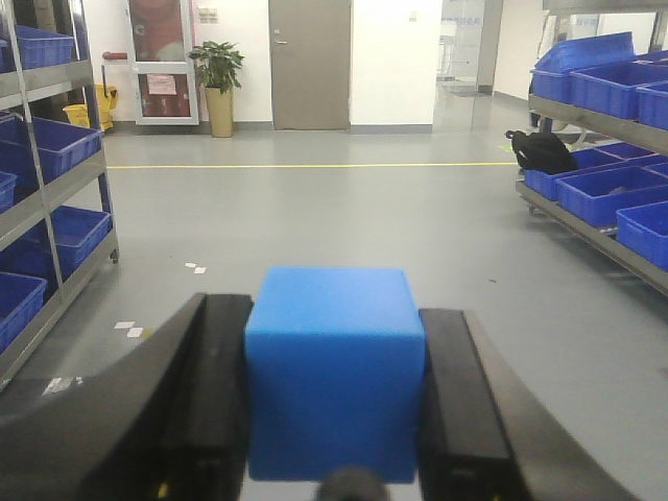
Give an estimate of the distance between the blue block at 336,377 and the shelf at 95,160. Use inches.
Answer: ~95.3in.
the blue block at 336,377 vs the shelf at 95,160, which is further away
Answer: The shelf.
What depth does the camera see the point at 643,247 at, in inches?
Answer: ~80.0in.
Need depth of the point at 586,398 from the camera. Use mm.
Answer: ~1605mm.
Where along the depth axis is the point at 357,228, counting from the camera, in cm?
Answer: ~293.8cm.
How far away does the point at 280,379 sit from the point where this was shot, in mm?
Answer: ~96mm.
